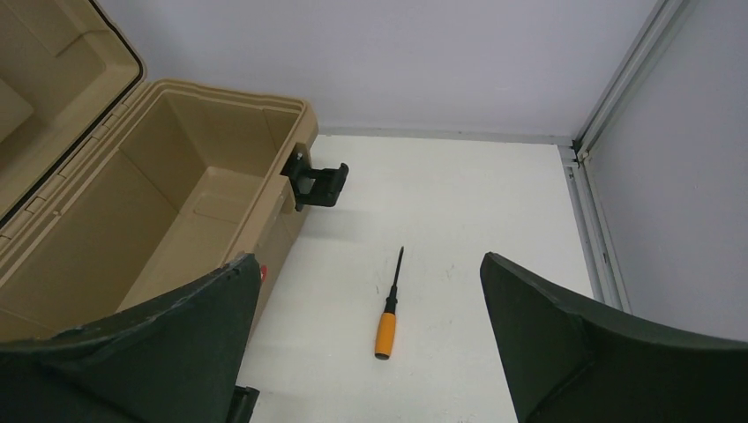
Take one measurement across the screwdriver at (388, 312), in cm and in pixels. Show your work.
Real size ≈ 15.4 cm
Edge pixels: (381, 359), (399, 250)
Size in pixels = √((399 - 381)² + (359 - 250)²) = 110 px
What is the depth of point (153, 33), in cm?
57.2
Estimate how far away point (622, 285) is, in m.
0.530
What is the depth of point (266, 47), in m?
0.574
